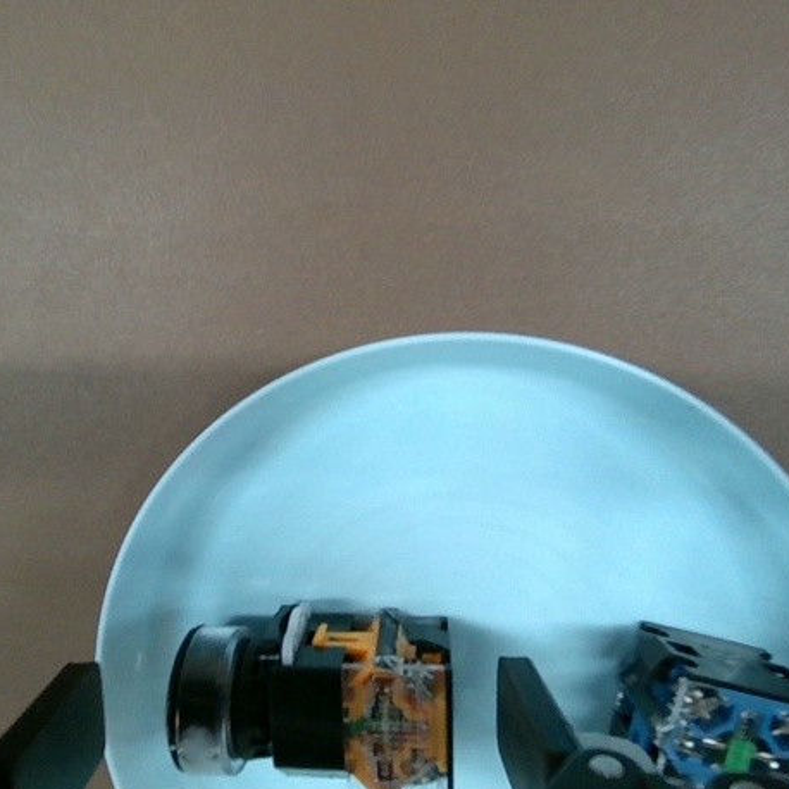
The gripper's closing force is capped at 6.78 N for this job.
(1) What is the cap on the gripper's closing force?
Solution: 6.78 N
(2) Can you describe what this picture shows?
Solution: A gripper's dark fingers reach over a round, pale dish holding a black and orange component with a silver ring, with another black and blue component at the right edge.
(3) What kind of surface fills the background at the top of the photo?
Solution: A plain brown surface
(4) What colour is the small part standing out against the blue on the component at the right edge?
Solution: Green
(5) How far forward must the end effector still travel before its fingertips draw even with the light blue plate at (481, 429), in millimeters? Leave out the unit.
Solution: 6
